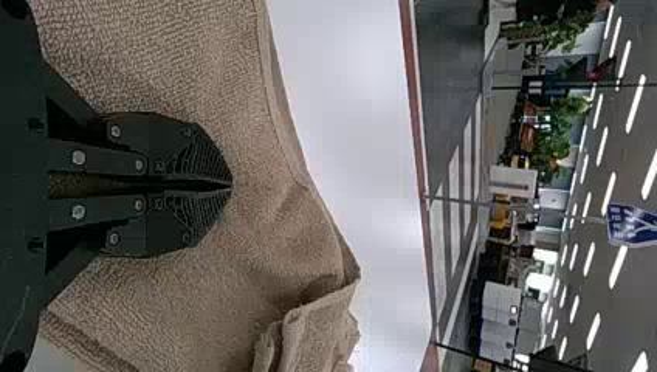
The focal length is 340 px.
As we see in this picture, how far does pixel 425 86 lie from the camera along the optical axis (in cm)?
279.9

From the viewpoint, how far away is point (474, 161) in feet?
16.520

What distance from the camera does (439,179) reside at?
11.484 ft

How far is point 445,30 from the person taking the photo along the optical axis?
3095 mm

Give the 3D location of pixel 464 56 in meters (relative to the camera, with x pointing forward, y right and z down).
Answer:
(3.782, 1.534, -1.452)

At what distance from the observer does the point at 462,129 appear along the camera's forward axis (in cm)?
411.7

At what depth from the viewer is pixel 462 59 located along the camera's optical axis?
3.716m

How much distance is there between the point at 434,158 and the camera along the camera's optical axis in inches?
128.91

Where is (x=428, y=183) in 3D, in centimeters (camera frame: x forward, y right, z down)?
(321.0, 95.4, -0.9)

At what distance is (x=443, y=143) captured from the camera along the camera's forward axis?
3491mm

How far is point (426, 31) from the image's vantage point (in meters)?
2.688
